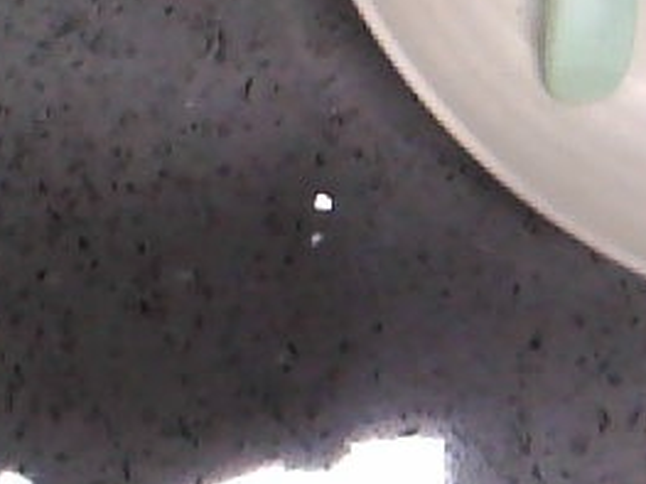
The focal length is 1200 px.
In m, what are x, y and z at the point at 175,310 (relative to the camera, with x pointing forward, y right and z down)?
(0.235, -0.028, 0.013)

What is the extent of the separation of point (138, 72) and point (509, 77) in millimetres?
75

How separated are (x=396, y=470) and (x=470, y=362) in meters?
0.03

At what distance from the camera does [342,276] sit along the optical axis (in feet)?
0.79

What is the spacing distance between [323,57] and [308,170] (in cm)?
2.3

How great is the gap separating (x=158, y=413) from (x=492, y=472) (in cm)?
6.6

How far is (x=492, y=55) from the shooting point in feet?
0.80

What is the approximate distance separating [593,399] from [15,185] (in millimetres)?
121

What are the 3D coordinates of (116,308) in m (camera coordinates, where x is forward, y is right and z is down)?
(0.233, -0.039, 0.012)

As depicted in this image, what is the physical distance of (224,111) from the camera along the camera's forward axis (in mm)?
238

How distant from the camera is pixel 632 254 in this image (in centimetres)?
21.8

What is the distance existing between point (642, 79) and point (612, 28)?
1.9cm

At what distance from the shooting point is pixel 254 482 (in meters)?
0.24

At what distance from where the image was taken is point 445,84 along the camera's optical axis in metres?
0.22

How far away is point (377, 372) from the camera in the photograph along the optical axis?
0.24 m

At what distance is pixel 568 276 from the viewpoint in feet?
0.81

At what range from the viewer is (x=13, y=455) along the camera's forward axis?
0.23 metres

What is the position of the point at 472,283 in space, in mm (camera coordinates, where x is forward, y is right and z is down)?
(244, 30, 8)
